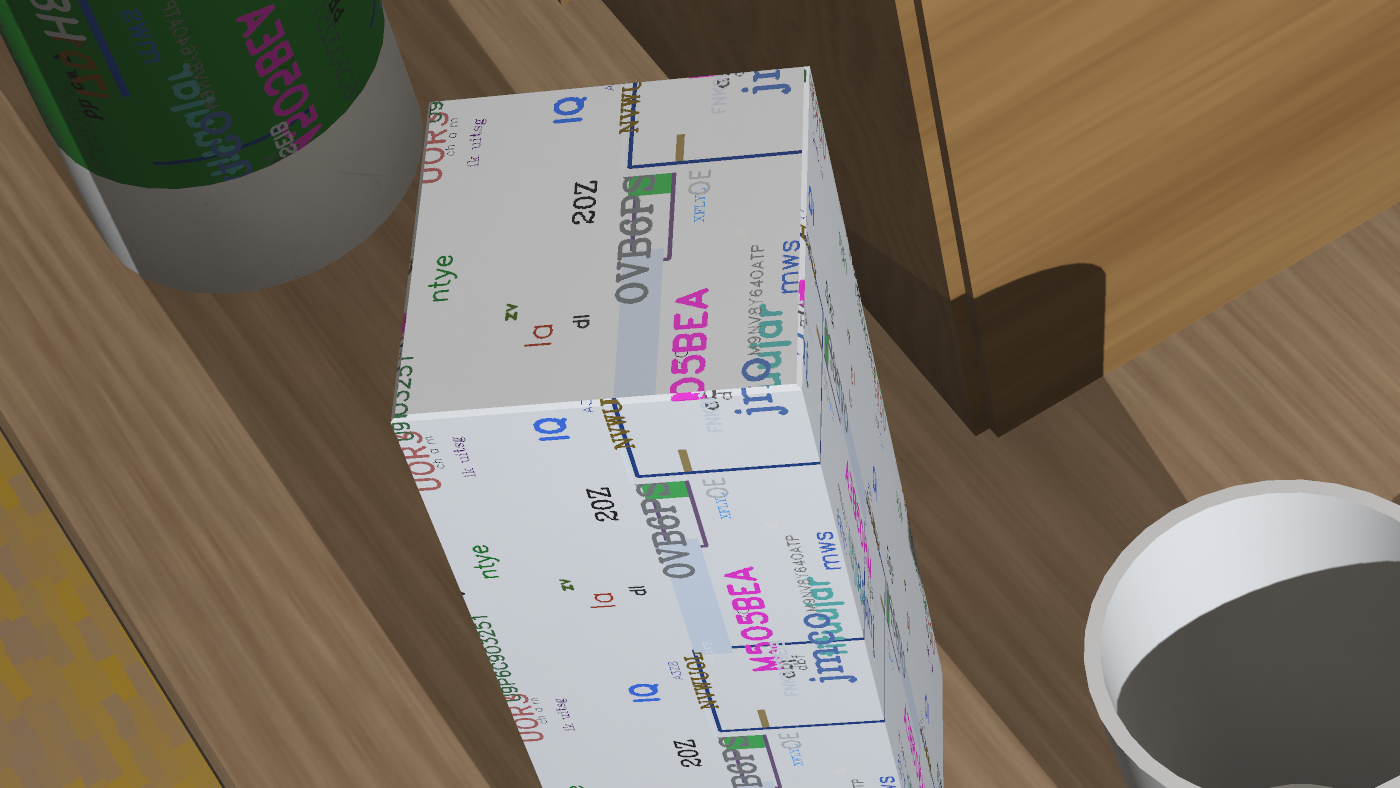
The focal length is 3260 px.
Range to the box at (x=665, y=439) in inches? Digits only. 20.7
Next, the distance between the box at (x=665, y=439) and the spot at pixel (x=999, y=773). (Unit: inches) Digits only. 7.5
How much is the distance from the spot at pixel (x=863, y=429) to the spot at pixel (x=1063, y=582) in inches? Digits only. 5.4
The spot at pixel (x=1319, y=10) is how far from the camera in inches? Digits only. 27.5
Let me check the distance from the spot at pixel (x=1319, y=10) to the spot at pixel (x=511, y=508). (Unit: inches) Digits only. 9.8
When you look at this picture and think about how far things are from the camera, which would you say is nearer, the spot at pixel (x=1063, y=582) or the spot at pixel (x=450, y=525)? spot at pixel (x=450, y=525)
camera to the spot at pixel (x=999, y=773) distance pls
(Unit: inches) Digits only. 27.1
